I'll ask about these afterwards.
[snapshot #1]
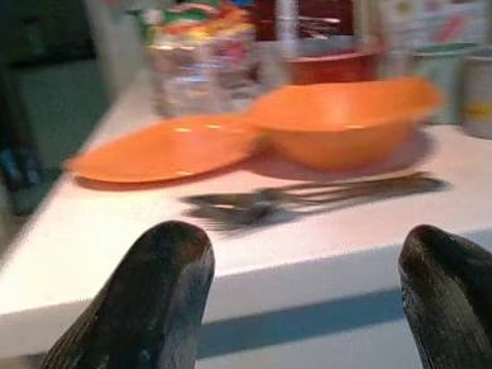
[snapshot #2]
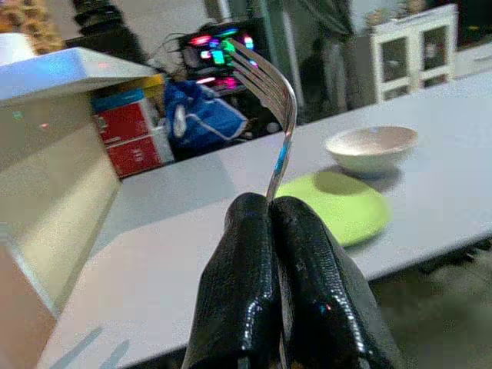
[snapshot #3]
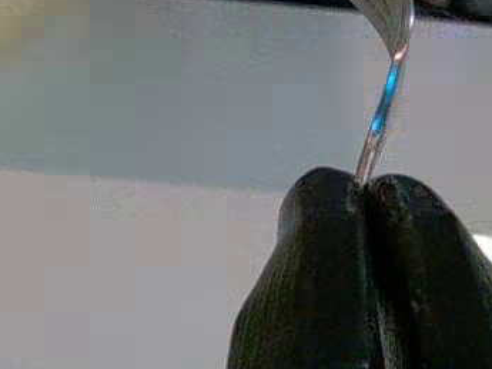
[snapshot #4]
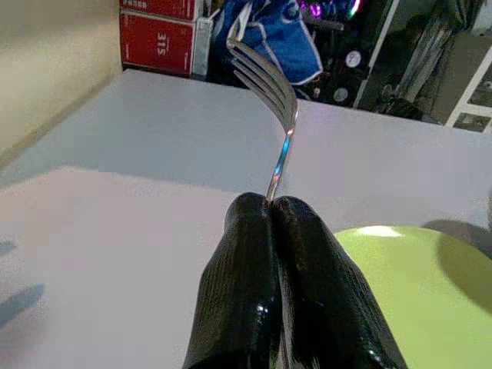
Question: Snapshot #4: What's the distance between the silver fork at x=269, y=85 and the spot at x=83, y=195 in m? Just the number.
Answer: 0.234

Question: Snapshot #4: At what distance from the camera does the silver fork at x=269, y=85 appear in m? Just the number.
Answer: 0.123

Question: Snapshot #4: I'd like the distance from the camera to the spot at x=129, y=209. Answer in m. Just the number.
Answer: 0.280

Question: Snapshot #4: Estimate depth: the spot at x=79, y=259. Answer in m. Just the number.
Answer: 0.227

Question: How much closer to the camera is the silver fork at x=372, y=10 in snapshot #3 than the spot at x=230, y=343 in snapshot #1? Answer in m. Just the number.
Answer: 0.256

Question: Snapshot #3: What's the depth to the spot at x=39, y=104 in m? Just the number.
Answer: 0.428

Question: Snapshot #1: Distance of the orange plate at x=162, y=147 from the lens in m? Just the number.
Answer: 0.630

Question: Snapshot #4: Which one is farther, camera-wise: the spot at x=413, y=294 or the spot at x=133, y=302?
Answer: spot at x=413, y=294

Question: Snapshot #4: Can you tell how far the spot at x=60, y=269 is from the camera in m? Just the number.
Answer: 0.217

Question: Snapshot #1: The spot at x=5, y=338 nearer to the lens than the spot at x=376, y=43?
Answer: Yes.

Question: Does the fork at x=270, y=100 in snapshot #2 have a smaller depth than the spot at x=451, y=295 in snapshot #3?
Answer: No.

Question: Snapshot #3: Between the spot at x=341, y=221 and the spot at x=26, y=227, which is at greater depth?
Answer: spot at x=26, y=227

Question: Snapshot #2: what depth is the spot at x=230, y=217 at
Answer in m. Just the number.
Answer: 0.085

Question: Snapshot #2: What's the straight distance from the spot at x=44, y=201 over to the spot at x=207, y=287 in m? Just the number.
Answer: 0.600

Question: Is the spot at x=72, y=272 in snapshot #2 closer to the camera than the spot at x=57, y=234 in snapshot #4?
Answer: No.

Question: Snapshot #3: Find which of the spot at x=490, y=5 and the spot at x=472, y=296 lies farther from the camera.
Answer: spot at x=490, y=5

